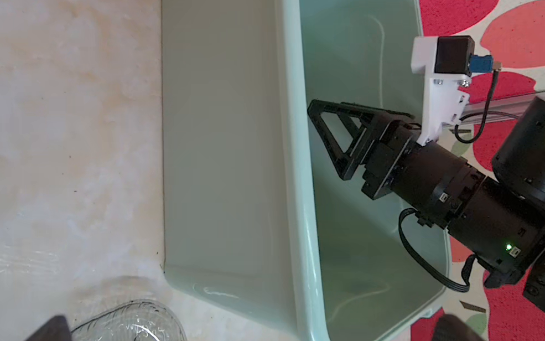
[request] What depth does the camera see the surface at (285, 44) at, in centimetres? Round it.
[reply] 23 cm
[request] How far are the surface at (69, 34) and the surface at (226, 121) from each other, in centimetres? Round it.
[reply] 16 cm
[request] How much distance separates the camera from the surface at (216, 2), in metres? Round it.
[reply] 0.30 m
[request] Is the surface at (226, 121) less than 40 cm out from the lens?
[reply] yes
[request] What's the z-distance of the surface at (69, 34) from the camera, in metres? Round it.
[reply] 0.30 m
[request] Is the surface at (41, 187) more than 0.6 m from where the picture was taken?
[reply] no
